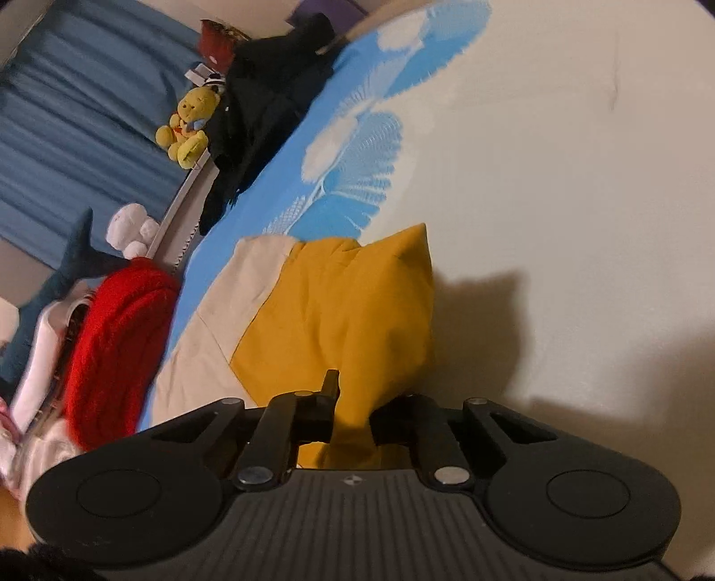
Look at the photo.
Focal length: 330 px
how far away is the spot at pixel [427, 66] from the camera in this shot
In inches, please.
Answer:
14.3 inches
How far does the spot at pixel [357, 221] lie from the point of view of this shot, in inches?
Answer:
12.2 inches
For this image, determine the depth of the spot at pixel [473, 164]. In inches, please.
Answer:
9.0 inches
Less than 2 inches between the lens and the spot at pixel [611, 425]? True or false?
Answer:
false
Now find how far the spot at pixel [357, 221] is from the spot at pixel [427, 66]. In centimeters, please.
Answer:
26.2 centimeters
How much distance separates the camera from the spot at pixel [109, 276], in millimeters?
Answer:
786 millimeters
